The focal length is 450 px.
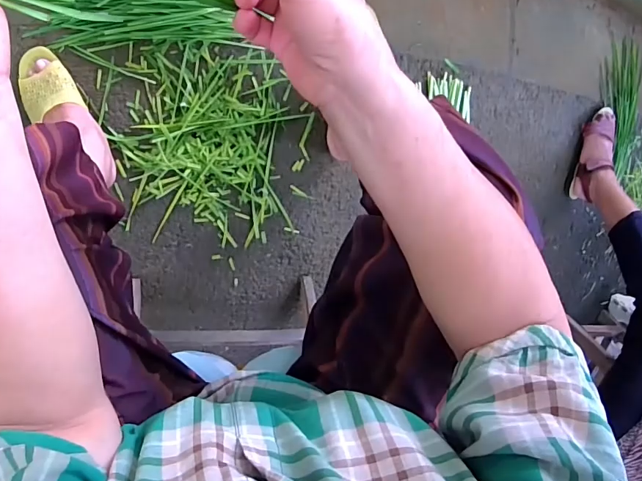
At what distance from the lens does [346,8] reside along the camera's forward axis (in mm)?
223

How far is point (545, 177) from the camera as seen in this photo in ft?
3.13

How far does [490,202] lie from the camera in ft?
0.89

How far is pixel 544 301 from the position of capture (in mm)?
281

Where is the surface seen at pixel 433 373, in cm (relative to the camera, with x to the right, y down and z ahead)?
(10.3, 11.4, 37.3)

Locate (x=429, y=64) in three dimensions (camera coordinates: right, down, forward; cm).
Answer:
(21.6, -30.9, 77.9)

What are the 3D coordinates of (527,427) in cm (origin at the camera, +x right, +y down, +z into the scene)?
(12.1, 10.4, 21.7)

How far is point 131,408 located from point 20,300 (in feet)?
0.58

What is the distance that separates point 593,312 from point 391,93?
1.30 meters

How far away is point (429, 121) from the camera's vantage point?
9.90 inches

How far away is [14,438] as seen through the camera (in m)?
0.20

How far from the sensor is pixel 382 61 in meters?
0.23

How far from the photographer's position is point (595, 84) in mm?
921

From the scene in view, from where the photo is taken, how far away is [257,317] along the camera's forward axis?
864mm
